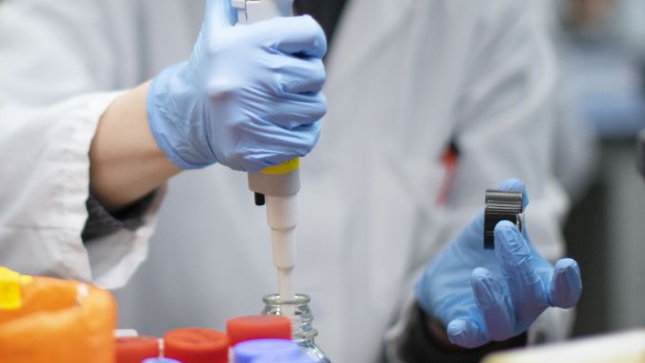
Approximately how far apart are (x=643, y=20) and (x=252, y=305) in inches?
85.5

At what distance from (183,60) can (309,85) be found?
1.88 ft

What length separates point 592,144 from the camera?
2739mm

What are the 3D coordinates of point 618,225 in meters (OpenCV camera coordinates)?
(0.76, 0.11, 2.77)

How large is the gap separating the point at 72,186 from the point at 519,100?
0.77m

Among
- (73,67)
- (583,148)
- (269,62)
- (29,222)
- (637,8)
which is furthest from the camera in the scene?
(637,8)

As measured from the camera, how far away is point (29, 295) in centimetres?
77

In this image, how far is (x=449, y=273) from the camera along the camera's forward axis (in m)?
1.18

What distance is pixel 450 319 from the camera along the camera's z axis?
114 cm

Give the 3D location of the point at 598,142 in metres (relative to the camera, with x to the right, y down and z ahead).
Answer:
(0.70, -0.10, 2.78)

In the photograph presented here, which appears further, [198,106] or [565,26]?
[565,26]

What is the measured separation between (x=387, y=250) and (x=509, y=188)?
548 millimetres

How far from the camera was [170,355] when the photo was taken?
32.6 inches

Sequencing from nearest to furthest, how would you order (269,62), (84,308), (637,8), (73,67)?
(84,308)
(269,62)
(73,67)
(637,8)

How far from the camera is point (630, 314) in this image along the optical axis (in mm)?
2745

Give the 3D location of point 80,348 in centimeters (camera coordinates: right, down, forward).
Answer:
(-15, 10, 64)

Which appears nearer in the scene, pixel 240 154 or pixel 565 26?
pixel 240 154

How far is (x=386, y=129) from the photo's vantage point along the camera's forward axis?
1592 mm

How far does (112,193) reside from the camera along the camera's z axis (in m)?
1.19

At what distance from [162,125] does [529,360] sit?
0.54 meters

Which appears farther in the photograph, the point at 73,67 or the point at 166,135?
the point at 73,67

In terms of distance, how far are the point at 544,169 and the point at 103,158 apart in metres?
0.76

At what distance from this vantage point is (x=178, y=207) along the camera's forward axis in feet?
5.01
